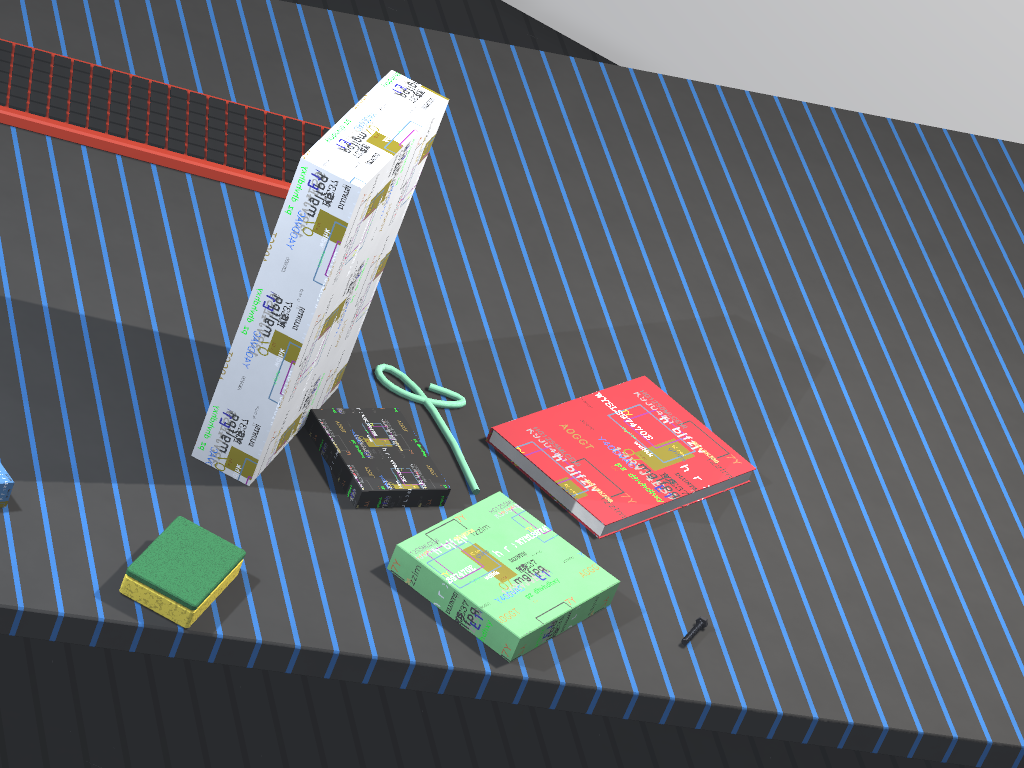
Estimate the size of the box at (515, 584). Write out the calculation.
Real span ~ 14.3 cm
Endpoints: (436, 524), (571, 626)
Apparent span = sqrt((571 - 436)**2 + (626 - 524)**2) = 169 px
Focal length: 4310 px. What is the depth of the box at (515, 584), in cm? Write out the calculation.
Distance from the camera = focal length * real span / apparent span = 4310 * 14.3 / 169 = 364.7 cm
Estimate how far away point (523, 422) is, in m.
3.826
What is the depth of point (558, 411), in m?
3.859
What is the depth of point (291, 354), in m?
3.563
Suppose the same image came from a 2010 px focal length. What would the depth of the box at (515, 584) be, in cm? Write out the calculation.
Distance from the camera = focal length * real span / apparent span = 2010 * 14.3 / 169 = 170.1 cm
